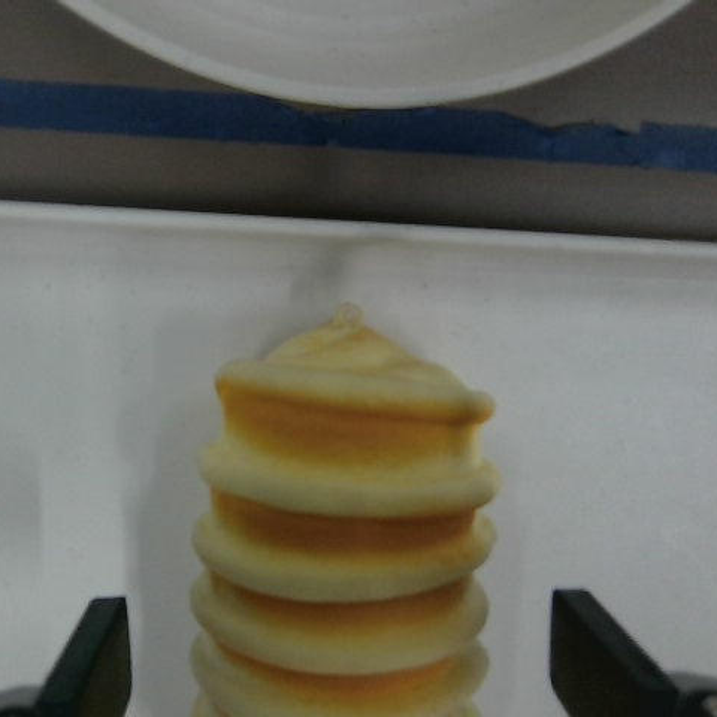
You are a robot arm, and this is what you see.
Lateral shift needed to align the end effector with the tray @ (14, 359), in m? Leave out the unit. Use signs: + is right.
-0.07
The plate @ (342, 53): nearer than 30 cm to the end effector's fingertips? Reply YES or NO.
YES
